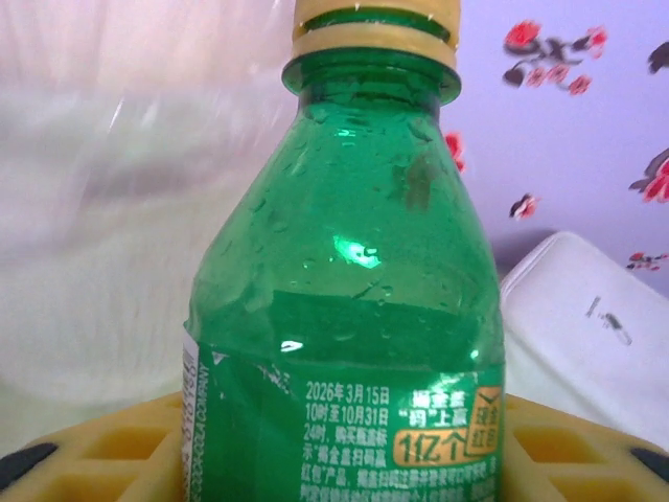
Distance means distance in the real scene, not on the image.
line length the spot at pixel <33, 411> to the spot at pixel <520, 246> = 63 cm.
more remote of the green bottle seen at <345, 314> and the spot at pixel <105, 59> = The spot at pixel <105, 59>.
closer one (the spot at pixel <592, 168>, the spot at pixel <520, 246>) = The spot at pixel <592, 168>.
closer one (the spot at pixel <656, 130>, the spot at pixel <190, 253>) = The spot at pixel <190, 253>.
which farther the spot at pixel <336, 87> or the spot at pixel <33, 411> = The spot at pixel <33, 411>.
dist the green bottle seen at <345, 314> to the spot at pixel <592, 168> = 60 cm.
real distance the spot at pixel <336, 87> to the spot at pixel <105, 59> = 37 cm.
